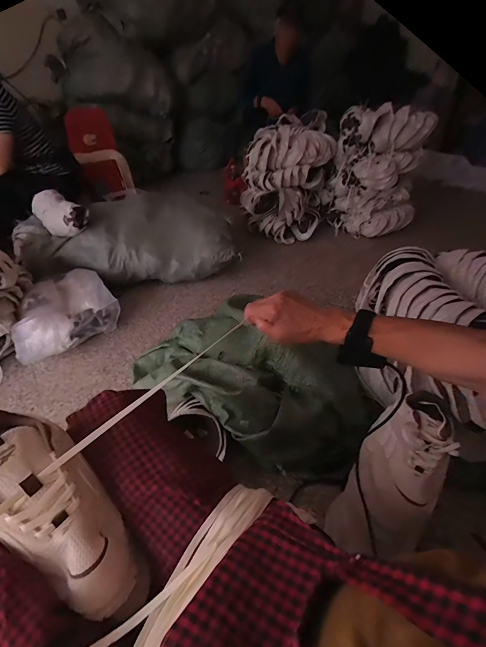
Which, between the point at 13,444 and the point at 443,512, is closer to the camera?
the point at 13,444

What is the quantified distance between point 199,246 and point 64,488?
113.9cm

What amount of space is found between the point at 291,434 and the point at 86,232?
1143 millimetres

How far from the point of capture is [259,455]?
77.4 centimetres

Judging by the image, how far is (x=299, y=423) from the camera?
0.70 meters

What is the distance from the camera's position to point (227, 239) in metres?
1.38

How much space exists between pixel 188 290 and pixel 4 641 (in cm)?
122.9

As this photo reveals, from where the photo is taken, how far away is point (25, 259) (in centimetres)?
136.7

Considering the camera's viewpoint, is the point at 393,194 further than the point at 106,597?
Yes

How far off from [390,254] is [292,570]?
793 mm

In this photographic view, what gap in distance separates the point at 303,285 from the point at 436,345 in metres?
1.06

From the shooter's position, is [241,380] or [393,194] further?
[393,194]

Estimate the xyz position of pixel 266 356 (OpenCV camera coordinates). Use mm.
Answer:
(59, 85, 836)

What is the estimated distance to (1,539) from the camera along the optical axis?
1.172 ft

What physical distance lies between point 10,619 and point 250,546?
228mm

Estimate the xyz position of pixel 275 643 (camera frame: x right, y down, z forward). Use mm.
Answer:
(24, 238, 244)

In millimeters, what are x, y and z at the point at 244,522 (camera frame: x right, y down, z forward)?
(1, 230, 378)

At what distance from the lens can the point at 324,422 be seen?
73.4 centimetres

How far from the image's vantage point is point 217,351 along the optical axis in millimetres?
940

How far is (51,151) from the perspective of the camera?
1.58 metres

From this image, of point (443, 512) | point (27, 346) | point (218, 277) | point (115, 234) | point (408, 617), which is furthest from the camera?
point (218, 277)

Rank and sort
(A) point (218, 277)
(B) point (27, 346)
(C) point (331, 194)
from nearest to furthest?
1. (B) point (27, 346)
2. (A) point (218, 277)
3. (C) point (331, 194)

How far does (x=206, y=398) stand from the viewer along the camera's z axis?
0.81m
